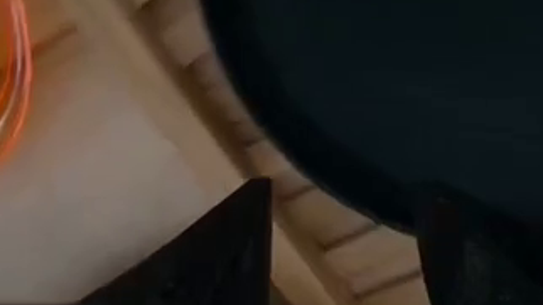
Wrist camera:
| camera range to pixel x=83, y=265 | 25.9 centimeters. |
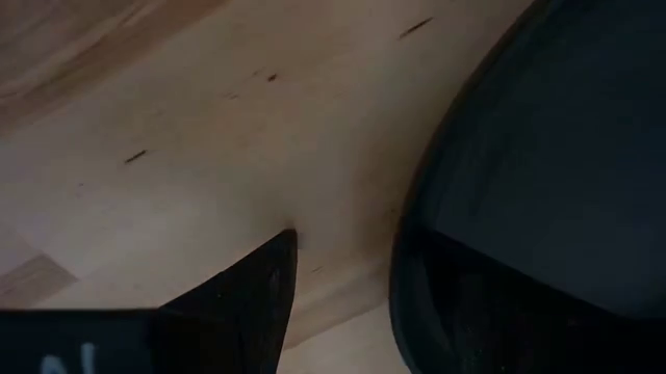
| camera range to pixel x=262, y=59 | 7.3 centimeters. |
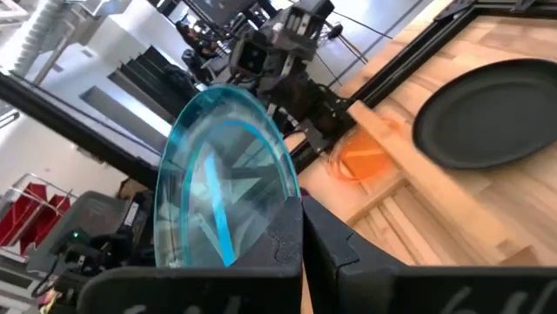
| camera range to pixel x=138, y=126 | 471.7 centimeters. |
